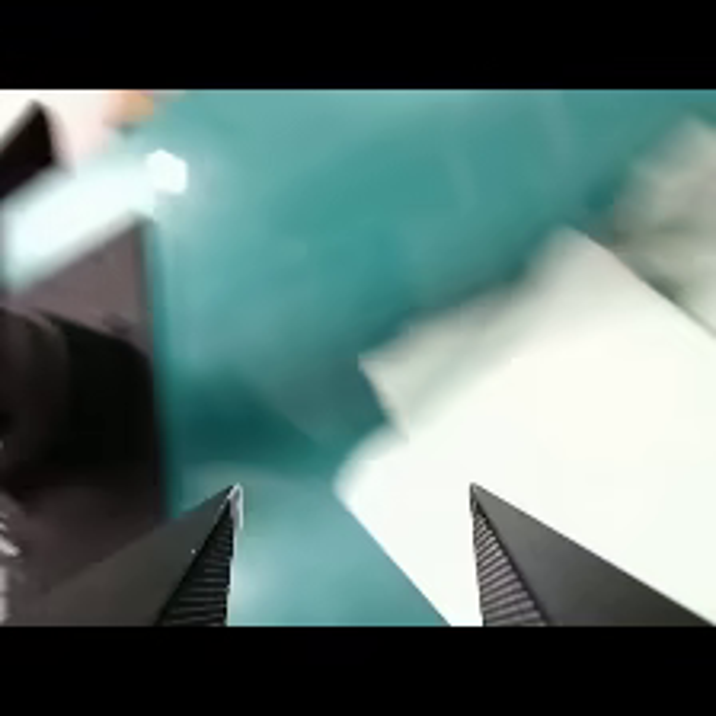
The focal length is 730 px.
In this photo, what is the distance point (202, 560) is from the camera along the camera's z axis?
0.138 m

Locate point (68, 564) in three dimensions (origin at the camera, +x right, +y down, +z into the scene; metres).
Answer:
(-0.163, 0.112, 0.493)

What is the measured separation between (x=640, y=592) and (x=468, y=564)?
0.239 metres

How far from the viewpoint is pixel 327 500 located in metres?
0.403

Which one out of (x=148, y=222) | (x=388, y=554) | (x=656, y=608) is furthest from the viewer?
(x=148, y=222)

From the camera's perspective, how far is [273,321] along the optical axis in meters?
0.449

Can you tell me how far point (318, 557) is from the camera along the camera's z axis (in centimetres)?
39.8

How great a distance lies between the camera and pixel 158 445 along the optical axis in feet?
1.566

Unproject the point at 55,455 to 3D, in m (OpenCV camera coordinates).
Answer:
(-0.172, 0.039, 0.495)

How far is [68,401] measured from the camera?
1.524 feet

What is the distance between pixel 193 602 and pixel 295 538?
0.276m

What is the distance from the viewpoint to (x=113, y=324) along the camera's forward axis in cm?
53.3

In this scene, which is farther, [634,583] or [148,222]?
[148,222]

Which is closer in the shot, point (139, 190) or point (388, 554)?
point (388, 554)

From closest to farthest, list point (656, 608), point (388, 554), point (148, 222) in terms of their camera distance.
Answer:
point (656, 608), point (388, 554), point (148, 222)

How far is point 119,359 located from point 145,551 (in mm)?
394

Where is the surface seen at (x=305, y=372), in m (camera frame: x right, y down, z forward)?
(-0.003, -0.015, 0.430)

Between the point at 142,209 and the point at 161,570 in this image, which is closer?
the point at 161,570

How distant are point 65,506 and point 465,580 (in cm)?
29.1

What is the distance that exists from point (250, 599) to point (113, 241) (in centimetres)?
29.9

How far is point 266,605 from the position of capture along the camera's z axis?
40.7cm

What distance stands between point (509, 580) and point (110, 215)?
20.13 inches

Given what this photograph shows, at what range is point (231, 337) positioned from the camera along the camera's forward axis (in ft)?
1.516
